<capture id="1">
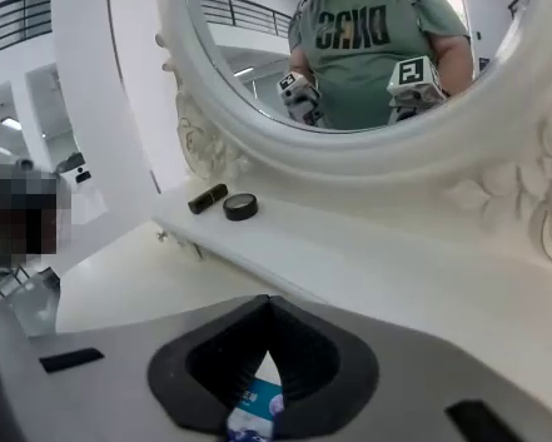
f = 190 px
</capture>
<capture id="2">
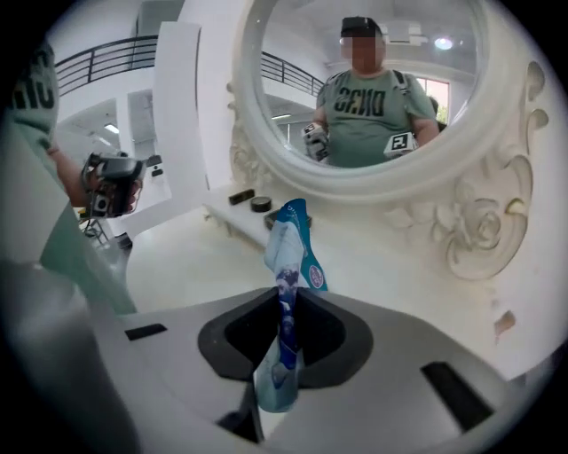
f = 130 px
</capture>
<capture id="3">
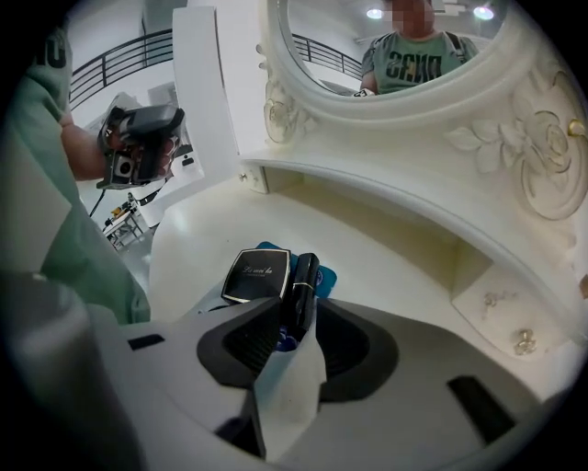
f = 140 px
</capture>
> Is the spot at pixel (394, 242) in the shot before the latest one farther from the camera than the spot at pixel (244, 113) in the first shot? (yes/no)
no
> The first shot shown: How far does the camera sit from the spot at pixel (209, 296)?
0.265 metres
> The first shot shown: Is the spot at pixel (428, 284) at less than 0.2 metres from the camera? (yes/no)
yes
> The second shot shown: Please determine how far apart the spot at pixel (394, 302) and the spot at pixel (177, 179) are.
1.038 metres
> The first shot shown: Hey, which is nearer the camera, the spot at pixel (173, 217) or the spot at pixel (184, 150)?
the spot at pixel (173, 217)
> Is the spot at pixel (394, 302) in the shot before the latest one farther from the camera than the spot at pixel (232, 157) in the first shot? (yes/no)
no
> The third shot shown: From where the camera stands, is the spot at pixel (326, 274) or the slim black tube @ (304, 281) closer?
the slim black tube @ (304, 281)
